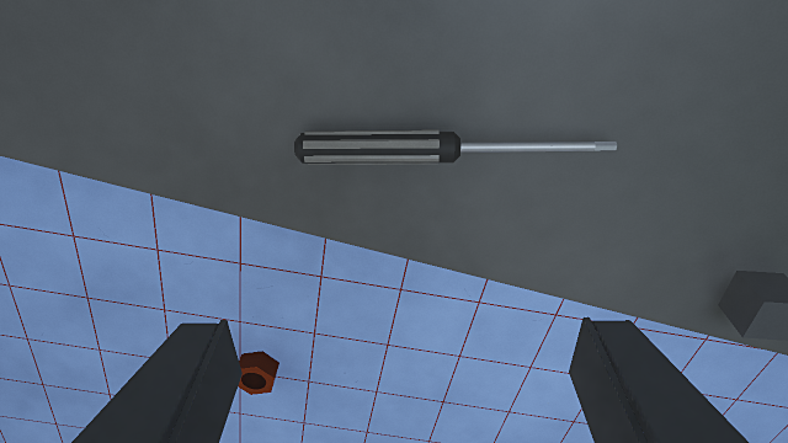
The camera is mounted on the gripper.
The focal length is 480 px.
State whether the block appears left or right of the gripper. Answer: right
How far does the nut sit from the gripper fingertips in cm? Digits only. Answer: 23.7
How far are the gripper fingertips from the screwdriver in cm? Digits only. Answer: 13.1
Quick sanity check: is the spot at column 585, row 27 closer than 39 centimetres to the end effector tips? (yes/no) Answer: Yes.
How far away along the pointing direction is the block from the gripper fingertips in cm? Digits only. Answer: 11.5
